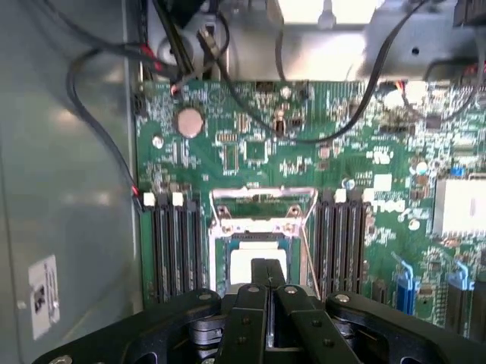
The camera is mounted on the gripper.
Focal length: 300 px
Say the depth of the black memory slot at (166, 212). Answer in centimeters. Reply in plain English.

Looks like 22.4cm.

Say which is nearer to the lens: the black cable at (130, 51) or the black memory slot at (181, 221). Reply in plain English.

It looks like the black cable is nearer.

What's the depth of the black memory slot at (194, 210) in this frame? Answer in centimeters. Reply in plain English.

It's roughly 21.0cm from the lens.

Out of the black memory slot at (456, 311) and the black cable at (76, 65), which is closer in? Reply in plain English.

The black cable, I think.

